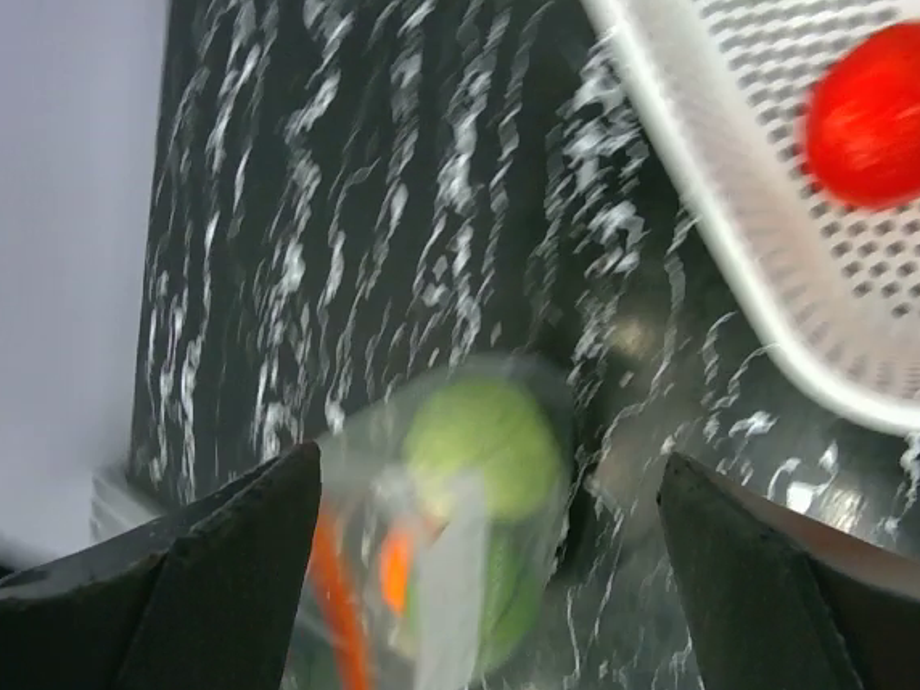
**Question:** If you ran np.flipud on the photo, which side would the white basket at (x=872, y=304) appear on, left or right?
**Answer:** right

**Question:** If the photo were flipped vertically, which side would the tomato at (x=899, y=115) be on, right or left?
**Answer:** right

